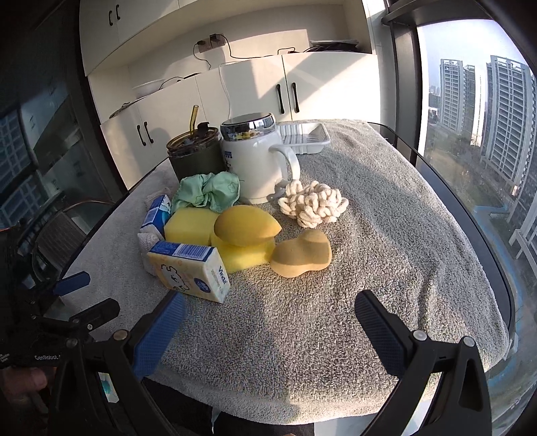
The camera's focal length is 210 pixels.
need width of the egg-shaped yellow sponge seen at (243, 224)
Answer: About 3.7 cm.
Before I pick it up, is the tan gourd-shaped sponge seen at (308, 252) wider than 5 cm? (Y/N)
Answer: N
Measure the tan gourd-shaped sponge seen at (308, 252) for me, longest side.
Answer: My estimate is 5.7 cm.
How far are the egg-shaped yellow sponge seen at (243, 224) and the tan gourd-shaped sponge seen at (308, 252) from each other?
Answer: It comes to 6.2 cm.
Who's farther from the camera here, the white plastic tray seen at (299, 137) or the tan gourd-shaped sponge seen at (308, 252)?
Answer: The white plastic tray is more distant.
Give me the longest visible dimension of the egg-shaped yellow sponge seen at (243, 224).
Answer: My estimate is 6.2 cm.
